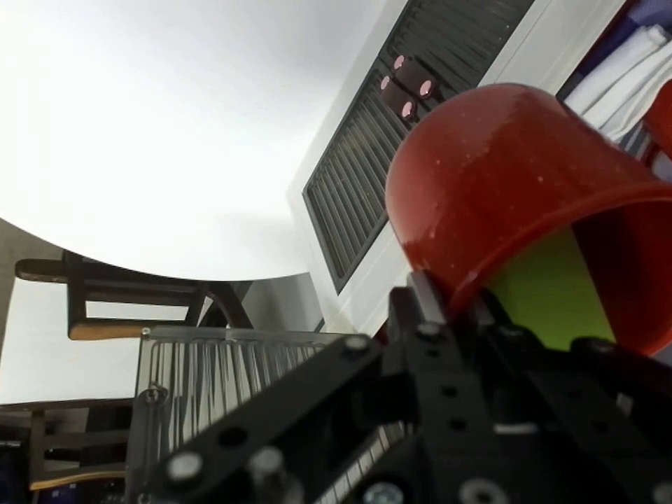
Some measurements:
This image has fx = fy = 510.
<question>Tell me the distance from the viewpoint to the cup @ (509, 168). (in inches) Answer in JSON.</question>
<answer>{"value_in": 5.9}</answer>
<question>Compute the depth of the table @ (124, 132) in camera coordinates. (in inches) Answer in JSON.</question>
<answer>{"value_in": 25.9}</answer>
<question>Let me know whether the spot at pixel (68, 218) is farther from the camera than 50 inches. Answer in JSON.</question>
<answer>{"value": false}</answer>
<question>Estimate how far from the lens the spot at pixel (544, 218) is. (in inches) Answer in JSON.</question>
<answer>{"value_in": 5.2}</answer>
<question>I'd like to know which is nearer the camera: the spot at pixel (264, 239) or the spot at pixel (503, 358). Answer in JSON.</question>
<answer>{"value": "spot at pixel (503, 358)"}</answer>
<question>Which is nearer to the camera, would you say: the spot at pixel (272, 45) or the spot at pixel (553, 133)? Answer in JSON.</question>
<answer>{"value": "spot at pixel (553, 133)"}</answer>
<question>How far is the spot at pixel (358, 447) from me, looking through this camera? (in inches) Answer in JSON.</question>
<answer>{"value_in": 4.8}</answer>
